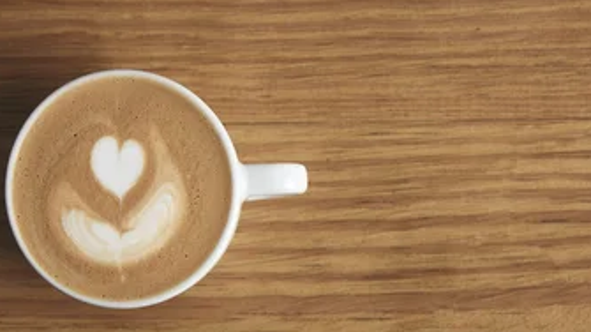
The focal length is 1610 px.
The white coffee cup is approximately 0.08 m in width.
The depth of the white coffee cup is 0.62 m.
